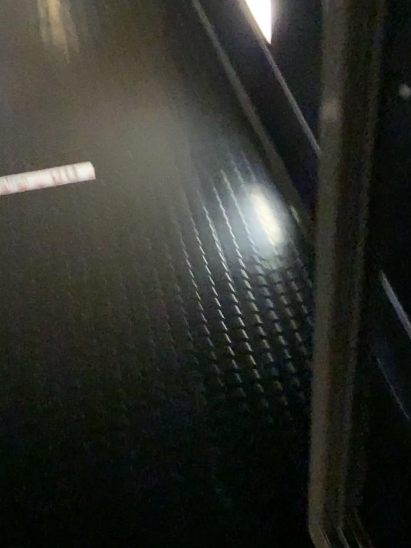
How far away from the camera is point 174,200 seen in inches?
79.1

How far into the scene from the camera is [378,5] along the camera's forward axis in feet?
2.19

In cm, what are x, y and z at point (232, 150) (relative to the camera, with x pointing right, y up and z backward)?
(7, 30, -215)

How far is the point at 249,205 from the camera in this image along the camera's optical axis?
198 centimetres

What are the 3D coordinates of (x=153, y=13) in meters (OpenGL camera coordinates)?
(-0.16, 0.83, -2.79)

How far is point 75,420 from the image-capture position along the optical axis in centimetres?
154

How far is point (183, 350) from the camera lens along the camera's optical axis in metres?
1.64

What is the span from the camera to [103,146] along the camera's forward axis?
2198mm

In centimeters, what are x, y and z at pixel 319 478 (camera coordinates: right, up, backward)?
(14, -25, -110)

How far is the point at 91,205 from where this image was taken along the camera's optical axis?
6.61ft

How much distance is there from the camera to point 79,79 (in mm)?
2506

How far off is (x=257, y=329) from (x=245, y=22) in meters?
0.84

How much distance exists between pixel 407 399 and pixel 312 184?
39.3 inches

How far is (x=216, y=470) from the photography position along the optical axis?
1.43m
